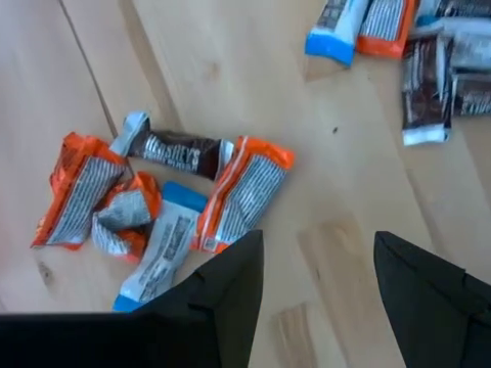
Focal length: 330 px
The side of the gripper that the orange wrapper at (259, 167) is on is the left.
